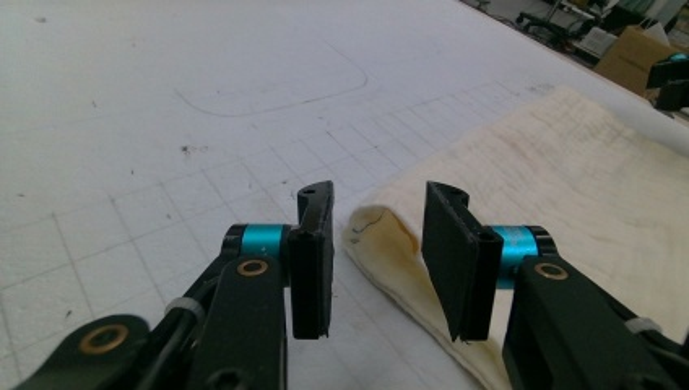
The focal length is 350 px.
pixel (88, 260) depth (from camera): 13 cm
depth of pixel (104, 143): 17 cm
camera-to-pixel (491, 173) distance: 23 cm
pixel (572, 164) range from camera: 27 cm
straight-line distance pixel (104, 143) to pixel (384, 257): 14 cm
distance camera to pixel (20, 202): 14 cm
